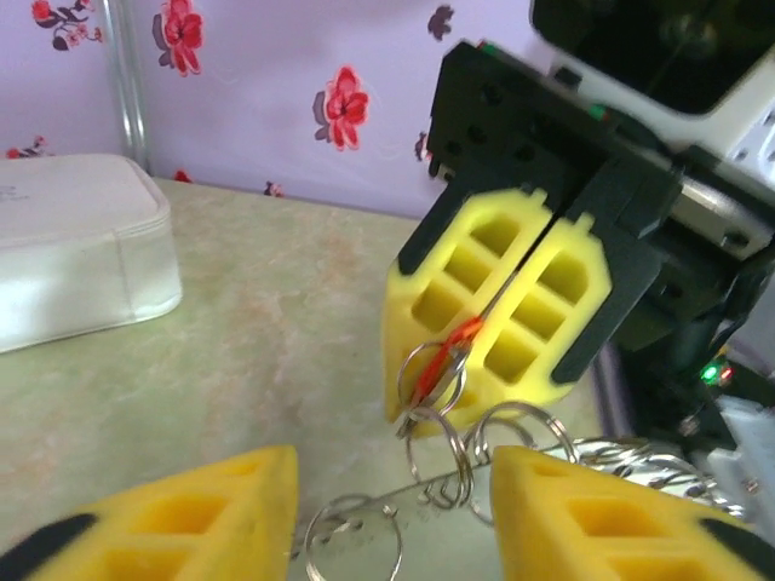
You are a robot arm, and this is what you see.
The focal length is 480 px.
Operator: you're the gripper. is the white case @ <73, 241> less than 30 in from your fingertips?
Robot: Yes
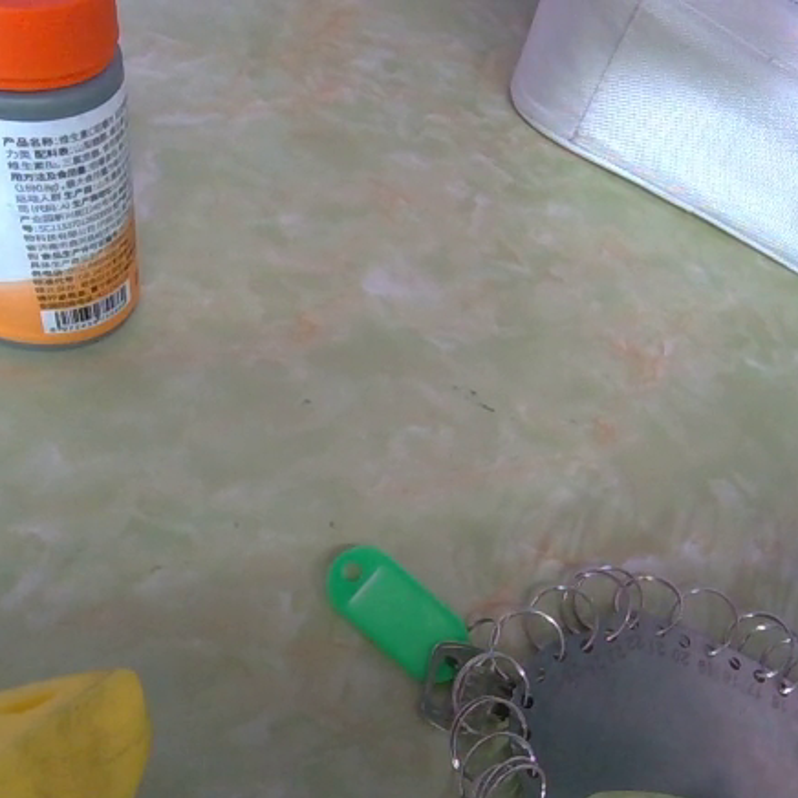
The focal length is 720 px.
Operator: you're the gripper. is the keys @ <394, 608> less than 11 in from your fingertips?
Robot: Yes
